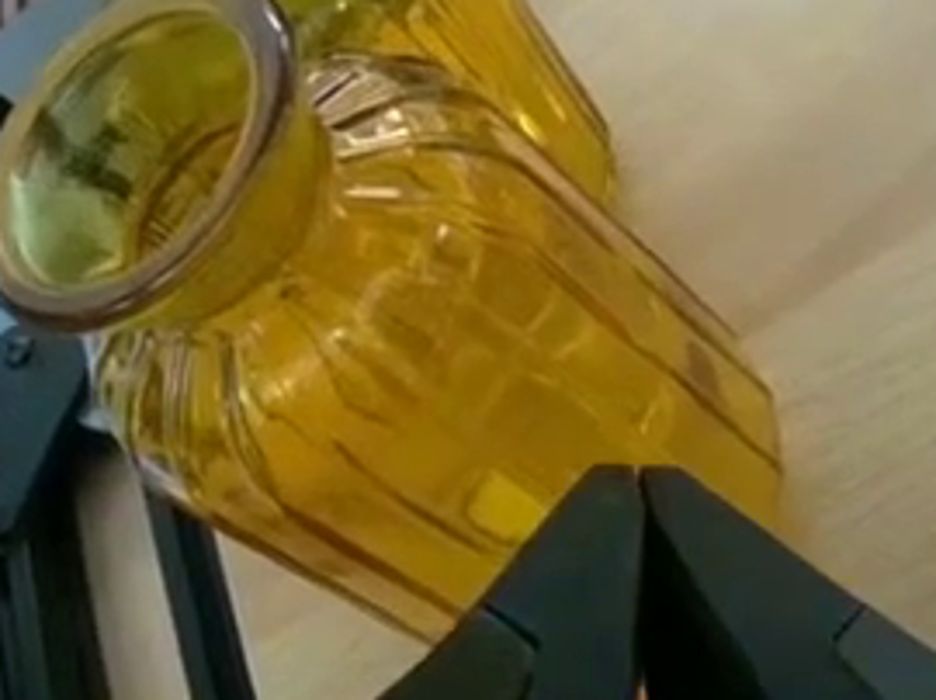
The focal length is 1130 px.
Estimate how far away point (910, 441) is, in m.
0.17
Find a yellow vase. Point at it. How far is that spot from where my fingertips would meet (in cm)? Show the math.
Where the fingertips would meet: at (647, 518), depth ≈ 11.0 cm
Yellow vase: at (393, 334), depth ≈ 11.1 cm
Ahead = object depth − fingertip depth = 11.1 − 11.0 = 0.1 cm
Right of the fingertips ≈ -2.5 cm
Down from the fingertips ≈ -1.8 cm
Distance = √(ahead² + right² + down²) = √(0.1² + (-2.5)² + (-1.8)²) = 3.1 cm
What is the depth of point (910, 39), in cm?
20.2
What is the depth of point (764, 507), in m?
0.17
